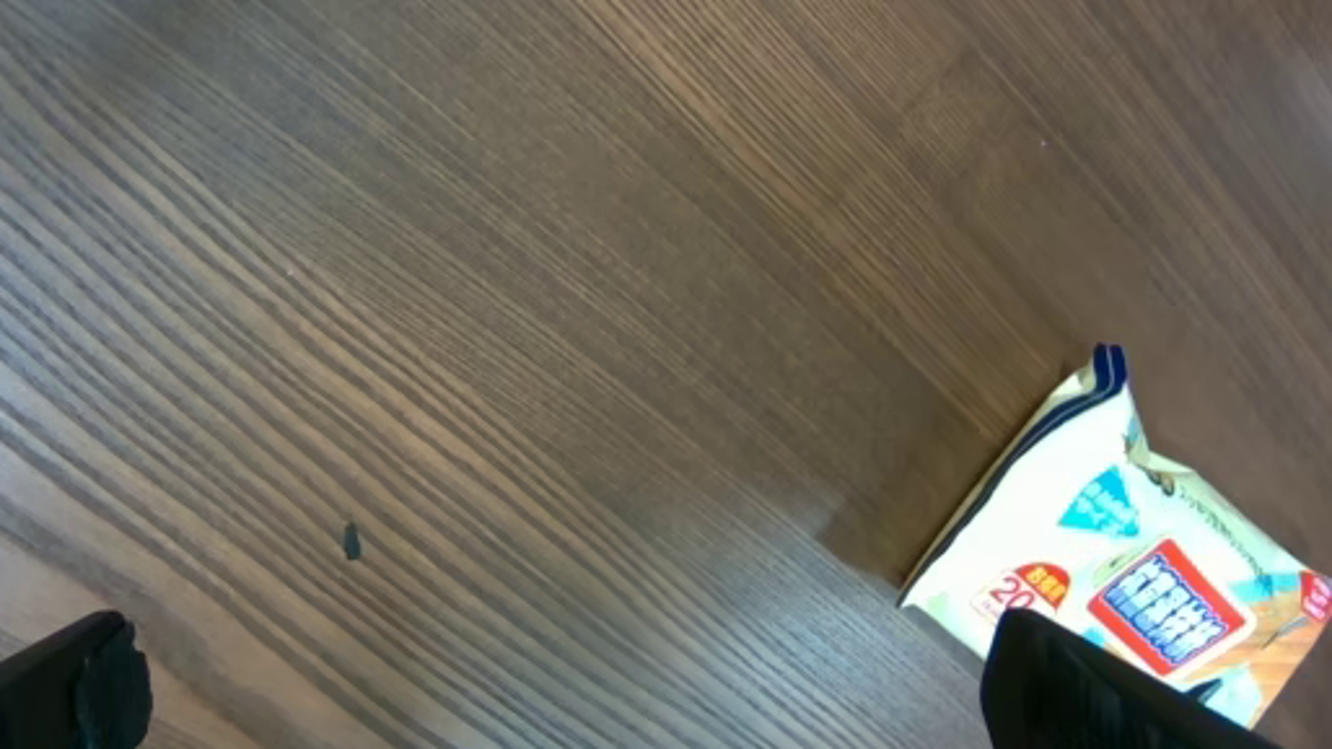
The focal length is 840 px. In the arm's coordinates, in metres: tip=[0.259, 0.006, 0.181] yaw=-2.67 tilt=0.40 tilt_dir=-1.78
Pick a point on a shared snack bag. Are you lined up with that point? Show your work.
Shared snack bag: pixel (1092, 537)
Spot straight below the gripper: (412, 378)
Gap right in the picture ≈ 0.274 m
Gap up in the picture ≈ -0.073 m
Picture right, in the arm's axes = (cos(yaw), sin(yaw)) = (cos(-2.67), sin(-2.67)) = (-0.891, -0.454)
Picture up, in the arm's axes = (-sin(yaw), cos(yaw)) = (0.454, -0.891)
Move = gap right × picture right + gap up × picture up = 0.274 × (-0.891, -0.454) + (-0.073) × (0.454, -0.891) = (-0.277, -0.059) m
Goal = tip + move = (0.259, 0.006) + (-0.277, -0.059) = (-0.018, -0.053) m
Length of the move = √((-0.277)² + (-0.059)²) = 0.283 m
Lined up (within 0.02 m)? 0.283 ≥ 0.02, so no
